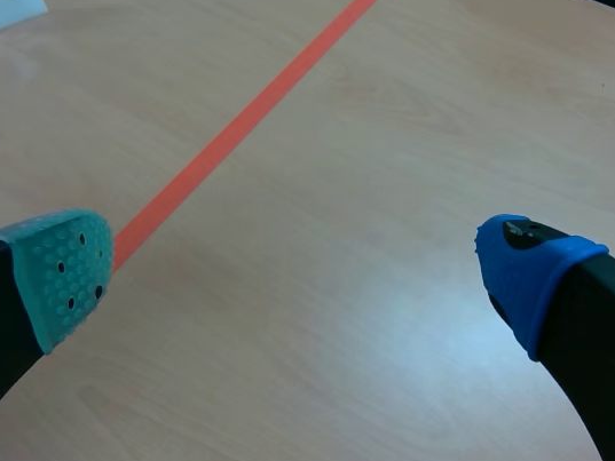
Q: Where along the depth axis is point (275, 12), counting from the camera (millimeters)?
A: approximately 477 millimeters
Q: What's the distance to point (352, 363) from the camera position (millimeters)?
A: approximately 296 millimeters
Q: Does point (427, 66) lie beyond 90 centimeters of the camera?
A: nope
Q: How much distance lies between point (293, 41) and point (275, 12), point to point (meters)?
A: approximately 0.052 meters
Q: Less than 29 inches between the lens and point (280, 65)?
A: yep
